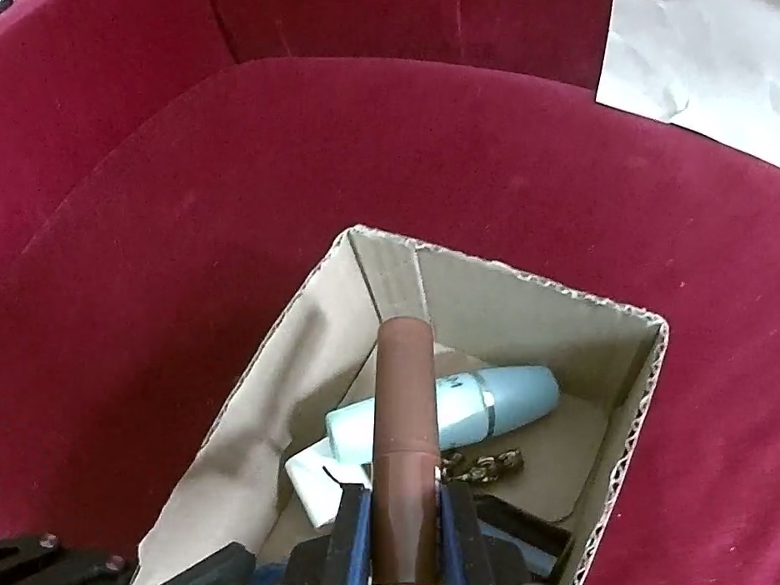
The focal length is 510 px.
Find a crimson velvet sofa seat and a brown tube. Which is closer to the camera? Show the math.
Crimson velvet sofa seat: at (324, 12), depth ≈ 37.4 cm
Brown tube: at (403, 403), depth ≈ 12.9 cm
Depths: 12.9 < 37.4
Closer to the camera: brown tube
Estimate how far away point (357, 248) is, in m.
0.191
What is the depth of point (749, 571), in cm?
16.1
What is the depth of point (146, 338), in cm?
26.5
